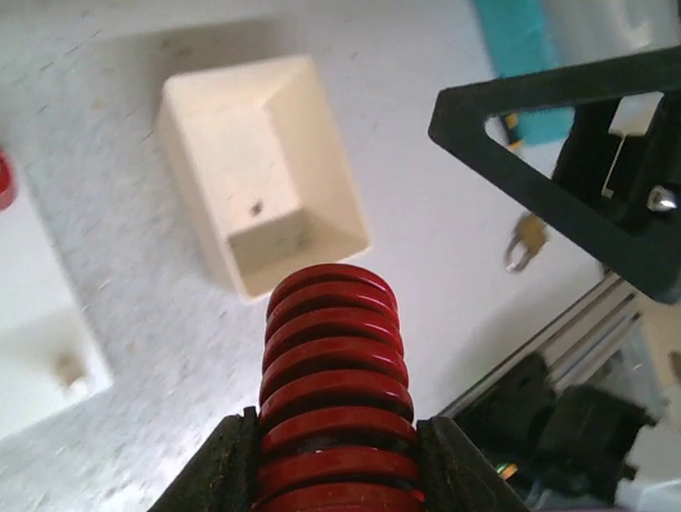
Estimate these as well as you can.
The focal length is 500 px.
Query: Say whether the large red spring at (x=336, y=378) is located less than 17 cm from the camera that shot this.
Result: yes
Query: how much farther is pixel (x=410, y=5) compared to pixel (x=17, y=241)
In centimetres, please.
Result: 19.0 cm
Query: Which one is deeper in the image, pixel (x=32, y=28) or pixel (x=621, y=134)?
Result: pixel (x=32, y=28)
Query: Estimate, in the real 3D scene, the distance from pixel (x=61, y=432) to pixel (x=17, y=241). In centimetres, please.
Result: 12.4 cm
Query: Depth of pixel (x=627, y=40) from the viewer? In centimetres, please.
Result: 44.2 cm
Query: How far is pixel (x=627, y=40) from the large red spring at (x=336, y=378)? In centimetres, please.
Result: 48.4 cm
